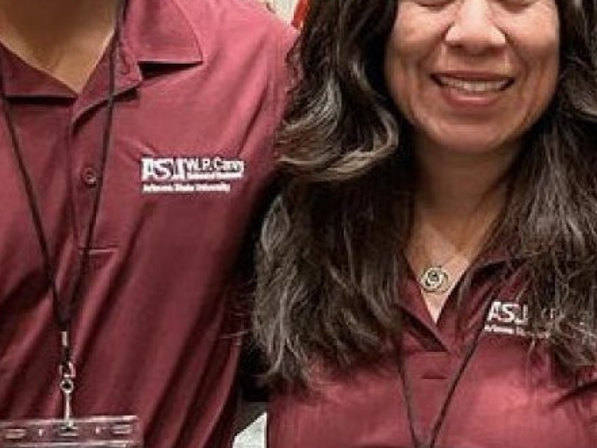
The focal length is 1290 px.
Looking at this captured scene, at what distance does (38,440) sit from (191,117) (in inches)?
16.0

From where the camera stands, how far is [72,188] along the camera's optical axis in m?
1.49

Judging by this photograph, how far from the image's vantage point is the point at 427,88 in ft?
5.05

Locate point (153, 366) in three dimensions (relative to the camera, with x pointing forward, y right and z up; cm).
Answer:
(152, -16, -16)

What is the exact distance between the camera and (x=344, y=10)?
62.4 inches

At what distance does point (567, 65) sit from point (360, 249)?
34 centimetres

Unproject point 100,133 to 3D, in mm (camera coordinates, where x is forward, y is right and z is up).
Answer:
(1512, -224, 105)

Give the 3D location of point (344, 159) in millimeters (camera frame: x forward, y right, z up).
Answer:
(1558, 56, 78)

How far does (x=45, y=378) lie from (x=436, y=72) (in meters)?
0.57

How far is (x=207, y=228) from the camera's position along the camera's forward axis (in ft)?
5.06

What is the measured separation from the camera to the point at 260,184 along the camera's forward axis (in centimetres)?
161

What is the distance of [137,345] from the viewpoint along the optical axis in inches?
59.5

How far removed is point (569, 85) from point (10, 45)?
67 cm

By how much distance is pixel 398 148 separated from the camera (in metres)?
1.61

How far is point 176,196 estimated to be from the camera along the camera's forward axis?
1.52 m

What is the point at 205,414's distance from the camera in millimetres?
1564

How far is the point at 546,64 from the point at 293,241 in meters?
0.38

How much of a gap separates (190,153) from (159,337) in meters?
0.22
